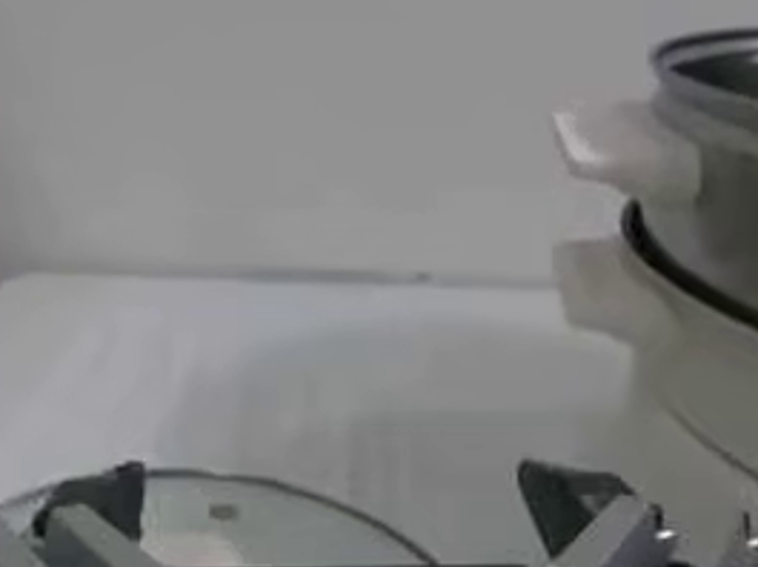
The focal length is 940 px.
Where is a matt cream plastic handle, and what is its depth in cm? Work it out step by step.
Pixel: (624, 153)
Endpoints: (562, 153), (696, 153)
Size in pixels = 696 - 562 = 134 px
Actual size ~ 4.6 cm
Depth = focal length * actual size / size in pixels = 940 * 4.6 / 134 = 32.3 cm
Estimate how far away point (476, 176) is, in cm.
69.7
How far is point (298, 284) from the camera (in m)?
0.720
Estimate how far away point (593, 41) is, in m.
0.654
